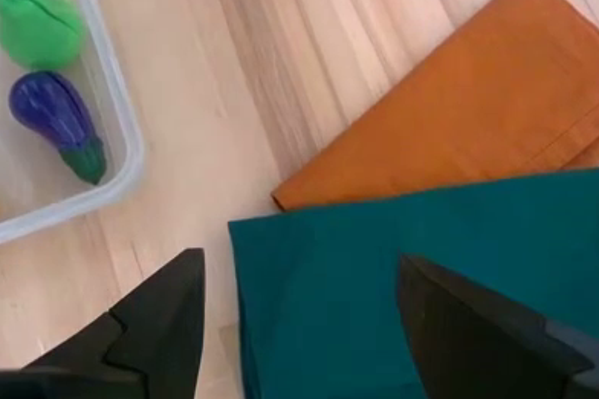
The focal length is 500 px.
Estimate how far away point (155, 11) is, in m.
0.33
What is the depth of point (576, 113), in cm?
30.6
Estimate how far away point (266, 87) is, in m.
0.32
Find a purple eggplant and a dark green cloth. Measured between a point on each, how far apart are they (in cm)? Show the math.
Purple eggplant: pixel (48, 107), depth ≈ 27.6 cm
Dark green cloth: pixel (544, 236), depth ≈ 28.1 cm
Offset across the image ≈ 28.9 cm
Depth offset = 28.1 - 27.6 = 0.5 cm
Distance = sqrt(offset across the image^2 + depth offset^2) = sqrt(28.9^2 + 0.5^2) = 28.9 cm
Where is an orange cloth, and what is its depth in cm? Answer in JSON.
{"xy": [520, 103], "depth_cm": 30.9}
